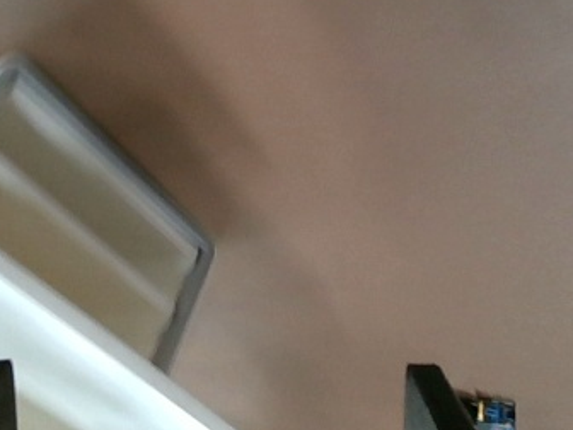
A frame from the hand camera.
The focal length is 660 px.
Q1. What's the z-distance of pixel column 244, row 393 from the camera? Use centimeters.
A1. 100.6cm

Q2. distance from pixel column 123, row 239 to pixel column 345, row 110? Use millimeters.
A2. 282mm

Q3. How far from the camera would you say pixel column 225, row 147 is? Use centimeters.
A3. 56.2cm

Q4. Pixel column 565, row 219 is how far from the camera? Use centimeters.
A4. 50.9cm

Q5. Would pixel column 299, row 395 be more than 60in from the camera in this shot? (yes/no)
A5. no

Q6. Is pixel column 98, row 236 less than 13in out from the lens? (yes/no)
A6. no

